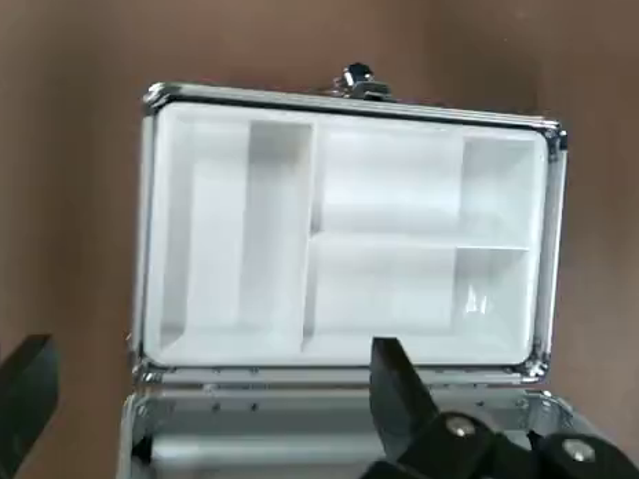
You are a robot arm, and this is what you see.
- Would the gripper still be short of the lid after advancing 30 cm in the direction it points? Write 1 for yes and 0 for no.
= 0
- Should the jaws be shifted right to match up with the lid? Write 1 for yes and 0 for no.
= 1
